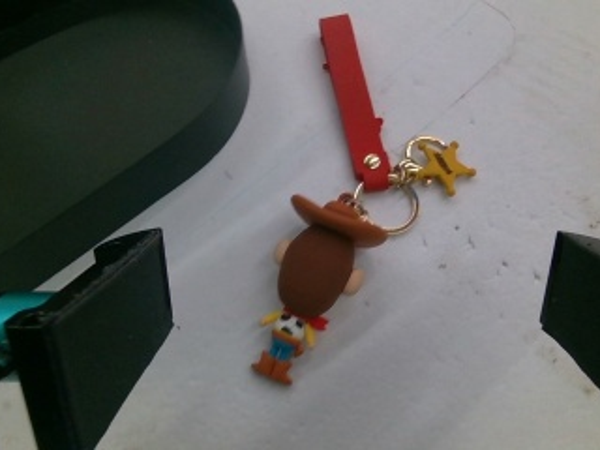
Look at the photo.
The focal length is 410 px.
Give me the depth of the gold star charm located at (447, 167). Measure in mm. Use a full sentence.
In camera coordinates, the gold star charm located at (447, 167) has a depth of 189 millimeters.

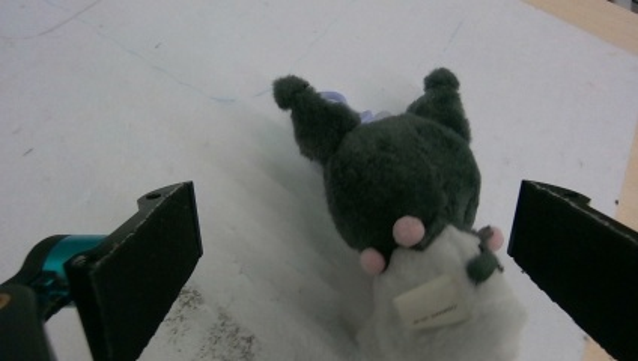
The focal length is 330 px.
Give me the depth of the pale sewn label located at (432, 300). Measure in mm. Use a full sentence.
In camera coordinates, the pale sewn label located at (432, 300) has a depth of 102 millimeters.

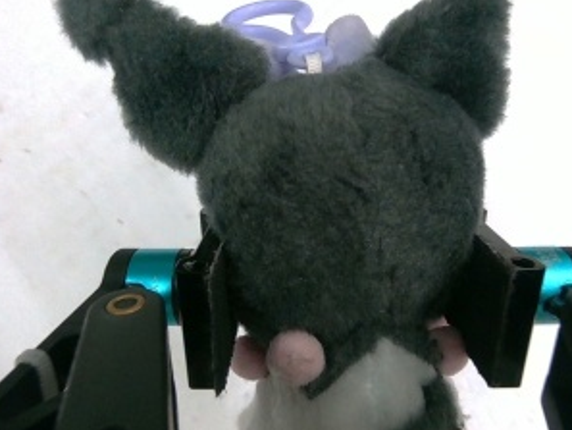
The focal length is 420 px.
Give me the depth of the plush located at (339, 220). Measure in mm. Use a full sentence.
In camera coordinates, the plush located at (339, 220) has a depth of 60 millimeters.

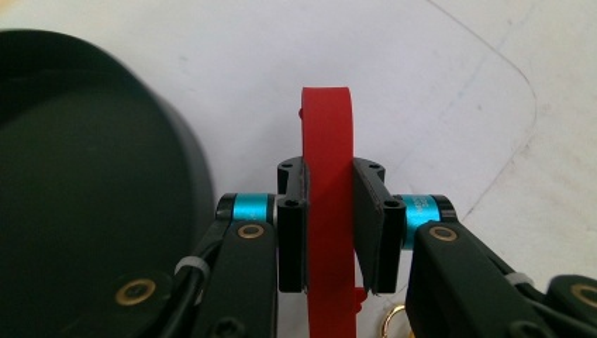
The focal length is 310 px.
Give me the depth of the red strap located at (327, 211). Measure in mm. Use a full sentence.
In camera coordinates, the red strap located at (327, 211) has a depth of 87 millimeters.

